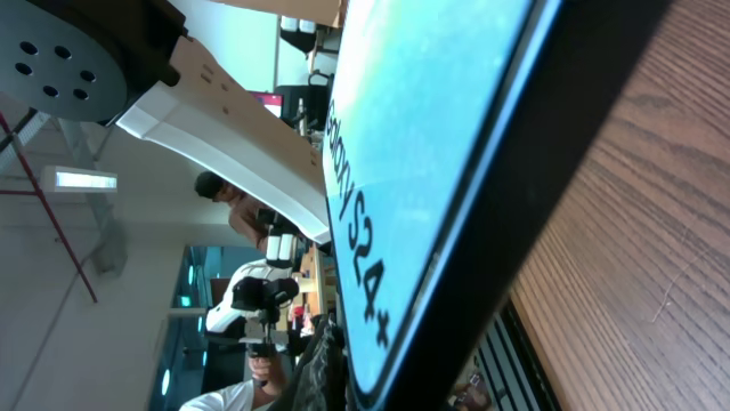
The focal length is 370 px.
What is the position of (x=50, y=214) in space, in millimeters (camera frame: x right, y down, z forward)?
(-3341, 110, 3938)

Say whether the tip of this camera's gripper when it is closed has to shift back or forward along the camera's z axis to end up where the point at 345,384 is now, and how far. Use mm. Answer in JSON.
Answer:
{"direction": "back", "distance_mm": 31}

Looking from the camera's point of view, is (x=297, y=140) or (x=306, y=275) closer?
(x=297, y=140)

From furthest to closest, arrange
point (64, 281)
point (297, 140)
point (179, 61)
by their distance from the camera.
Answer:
point (64, 281) > point (297, 140) > point (179, 61)

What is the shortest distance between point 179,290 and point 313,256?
136.89 inches

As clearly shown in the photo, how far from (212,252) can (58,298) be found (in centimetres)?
162.1

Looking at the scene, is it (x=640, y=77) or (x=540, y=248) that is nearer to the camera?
(x=640, y=77)

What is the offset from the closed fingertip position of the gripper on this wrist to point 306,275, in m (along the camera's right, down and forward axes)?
(-0.269, 0.315, 1.708)

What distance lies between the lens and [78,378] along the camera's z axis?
3.618 meters

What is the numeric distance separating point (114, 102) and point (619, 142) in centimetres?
31.5

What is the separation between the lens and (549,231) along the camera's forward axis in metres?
0.305

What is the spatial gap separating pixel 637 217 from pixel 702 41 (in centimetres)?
10.4

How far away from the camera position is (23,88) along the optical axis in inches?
7.60

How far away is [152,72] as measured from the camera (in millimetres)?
201

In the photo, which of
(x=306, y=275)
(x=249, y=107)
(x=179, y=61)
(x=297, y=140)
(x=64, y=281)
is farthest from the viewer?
(x=64, y=281)

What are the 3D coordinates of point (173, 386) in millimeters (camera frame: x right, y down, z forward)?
(-2092, 2035, 4091)

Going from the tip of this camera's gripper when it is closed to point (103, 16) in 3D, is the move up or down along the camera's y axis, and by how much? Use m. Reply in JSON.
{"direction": "up", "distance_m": 0.128}

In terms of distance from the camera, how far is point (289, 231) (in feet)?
6.218

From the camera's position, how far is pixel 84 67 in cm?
18.4

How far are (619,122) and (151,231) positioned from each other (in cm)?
513.4

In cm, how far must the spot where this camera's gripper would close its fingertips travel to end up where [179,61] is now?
21.1

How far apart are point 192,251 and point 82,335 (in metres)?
1.417

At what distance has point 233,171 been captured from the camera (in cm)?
27.7

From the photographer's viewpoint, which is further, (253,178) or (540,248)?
(540,248)

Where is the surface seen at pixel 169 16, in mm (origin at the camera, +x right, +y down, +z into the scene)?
(-120, -117, 229)

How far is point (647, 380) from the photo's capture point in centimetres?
22.0

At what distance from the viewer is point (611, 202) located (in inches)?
9.87
